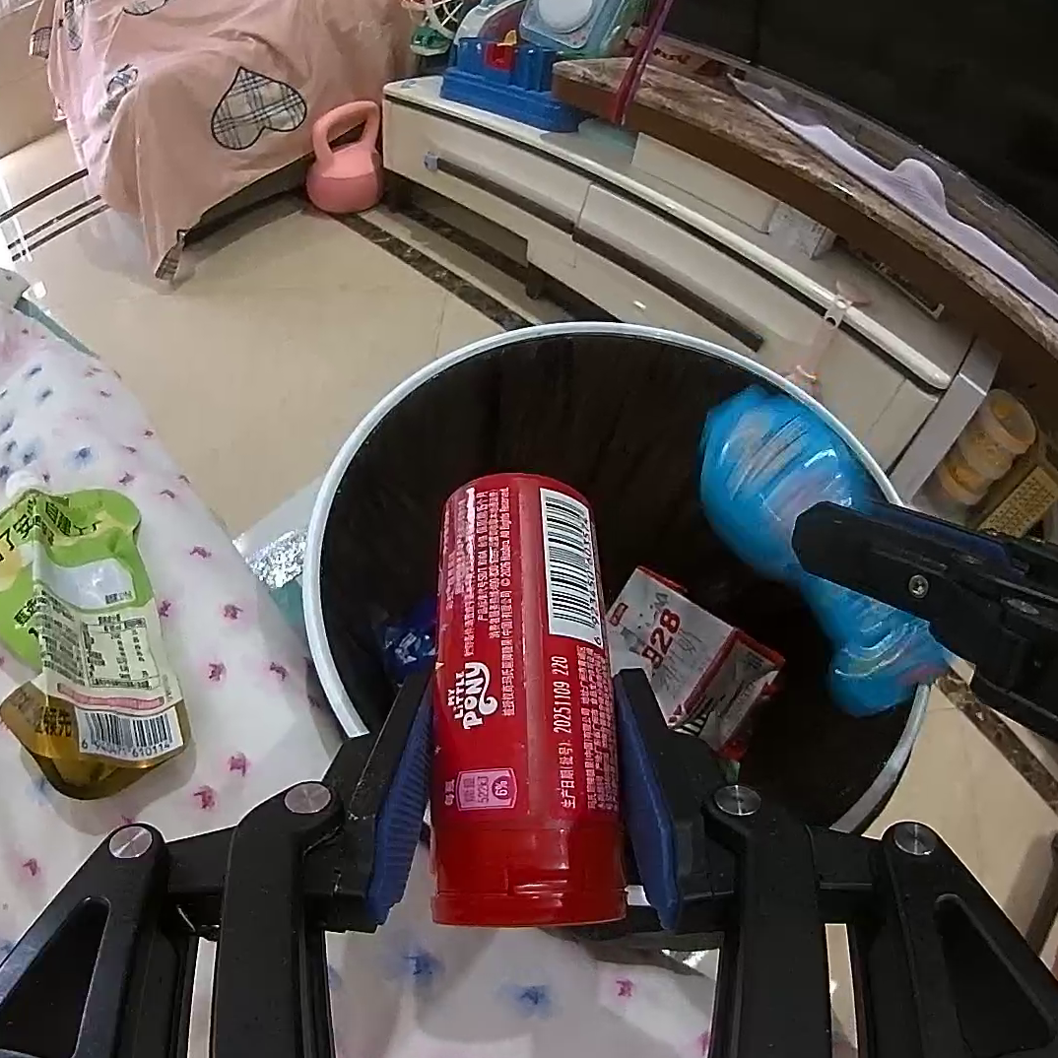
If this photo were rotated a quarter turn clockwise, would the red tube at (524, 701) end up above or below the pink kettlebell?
below
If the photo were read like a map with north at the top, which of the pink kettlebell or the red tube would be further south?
the red tube
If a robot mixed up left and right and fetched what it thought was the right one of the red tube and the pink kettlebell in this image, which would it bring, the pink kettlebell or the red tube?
the pink kettlebell
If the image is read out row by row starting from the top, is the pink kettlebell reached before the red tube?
yes
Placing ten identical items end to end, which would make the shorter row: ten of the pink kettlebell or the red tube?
the red tube
